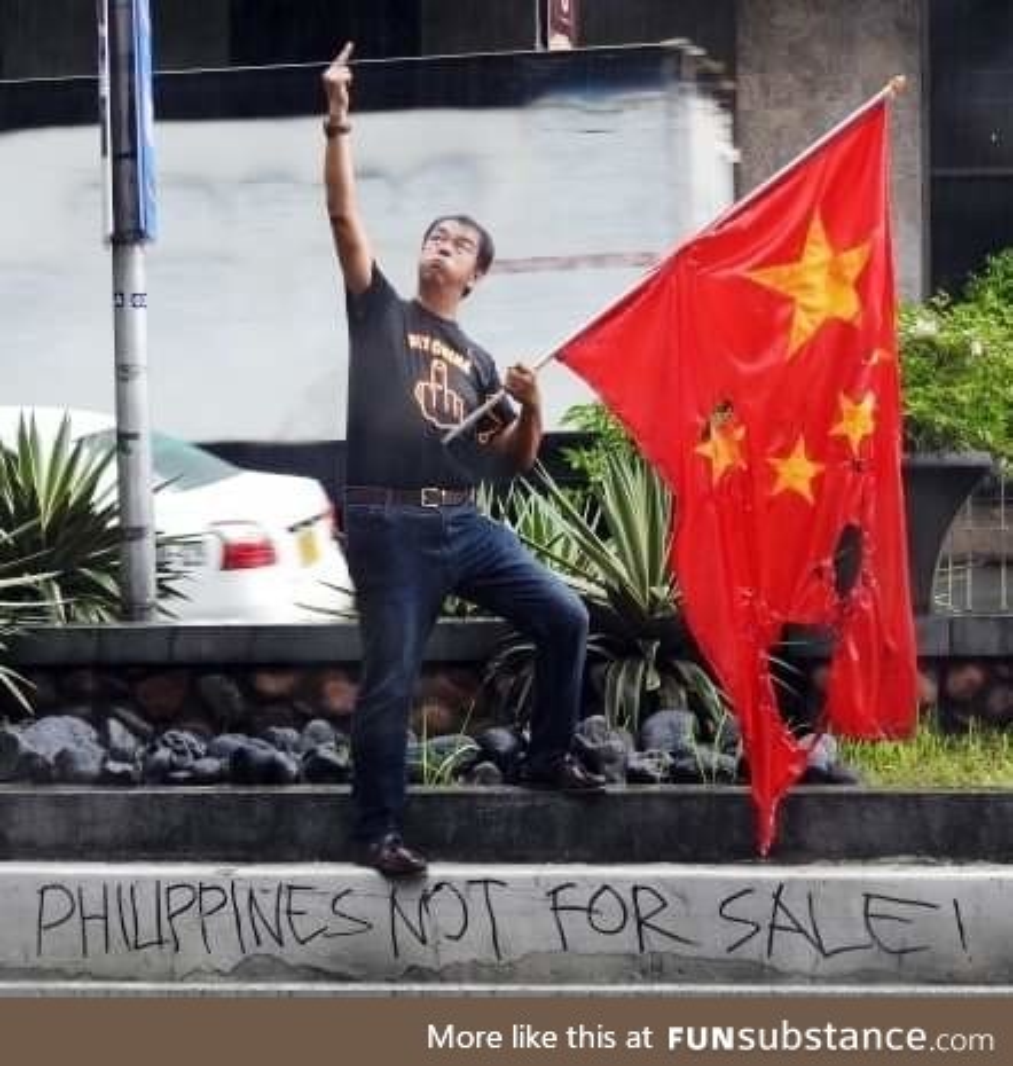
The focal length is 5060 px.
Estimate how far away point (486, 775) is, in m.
16.310
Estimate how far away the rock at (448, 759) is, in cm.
1651.4
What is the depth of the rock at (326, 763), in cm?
1642.7
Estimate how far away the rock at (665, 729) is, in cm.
1687.9
